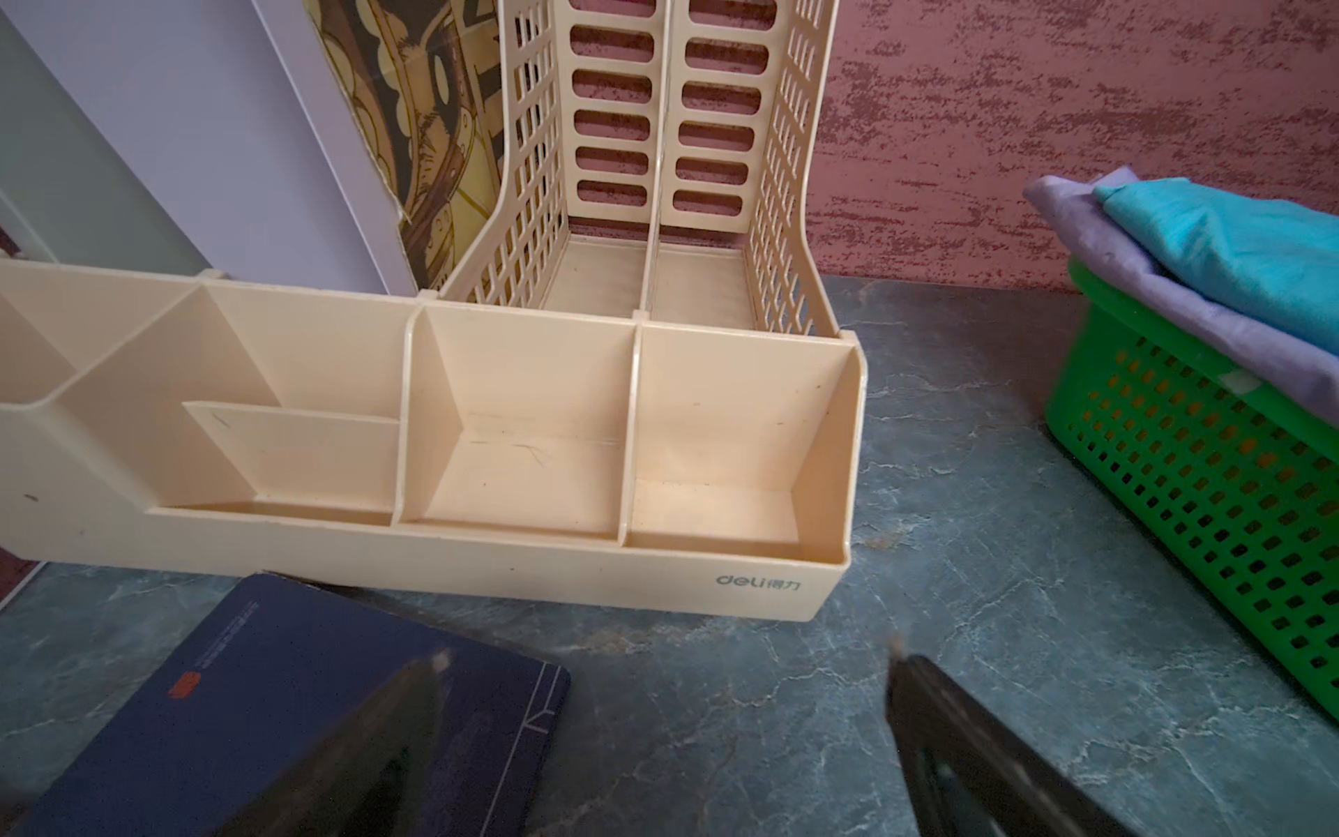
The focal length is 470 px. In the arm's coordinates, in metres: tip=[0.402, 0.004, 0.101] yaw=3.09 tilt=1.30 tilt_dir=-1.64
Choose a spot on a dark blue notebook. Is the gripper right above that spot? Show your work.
Dark blue notebook: pixel (290, 696)
Where the gripper would land: (643, 789)
Error right in the image ≈ -0.117 m
Error up in the image ≈ 0.018 m
Image right, in the arm's axes = (cos(yaw), sin(yaw)) = (cos(3.09), sin(3.09)) = (-0.999, 0.052)
Image up, in the arm's axes = (-sin(yaw), cos(yaw)) = (-0.052, -0.999)
Move = error right × image right + error up × image up = -0.117 × (-0.999, 0.052) + 0.018 × (-0.052, -0.999) = (0.116, -0.024) m
Goal = tip + move = (0.402, 0.004) + (0.116, -0.024) = (0.518, -0.020) m
Distance to move = √(0.116² + (-0.024)²) = 0.118 m
Lined up (within 0.02 m)? 0.118 ≥ 0.02, so no
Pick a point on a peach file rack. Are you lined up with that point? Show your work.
Peach file rack: pixel (522, 434)
Where the gripper would land: (643, 789)
Error right in the image ≈ -0.061 m
Error up in the image ≈ 0.113 m
Image right, in the arm's axes = (cos(yaw), sin(yaw)) = (cos(3.09), sin(3.09)) = (-0.999, 0.052)
Image up, in the arm's axes = (-sin(yaw), cos(yaw)) = (-0.052, -0.999)
Move = error right × image right + error up × image up = -0.061 × (-0.999, 0.052) + 0.113 × (-0.052, -0.999) = (0.055, -0.116) m
Goal = tip + move = (0.402, 0.004) + (0.055, -0.116) = (0.457, -0.112) m
Distance to move = √(0.055² + (-0.116)²) = 0.128 m
Lined up (within 0.02 m)? 0.128 ≥ 0.02, so no
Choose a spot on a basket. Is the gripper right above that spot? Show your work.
Basket: pixel (1188, 464)
Where the gripper would land: (643, 789)
Error right in the image ≈ 0.246 m
Error up in the image ≈ 0.110 m
Image right, in the arm's axes = (cos(yaw), sin(yaw)) = (cos(3.09), sin(3.09)) = (-0.999, 0.052)
Image up, in the arm's axes = (-sin(yaw), cos(yaw)) = (-0.052, -0.999)
Move = error right × image right + error up × image up = 0.246 × (-0.999, 0.052) + 0.110 × (-0.052, -0.999) = (-0.251, -0.097) m
Goal = tip + move = (0.402, 0.004) + (-0.251, -0.097) = (0.151, -0.093) m
Distance to move = √((-0.251)² + (-0.097)²) = 0.269 m
Lined up (within 0.02 m)? 0.269 ≥ 0.02, so no
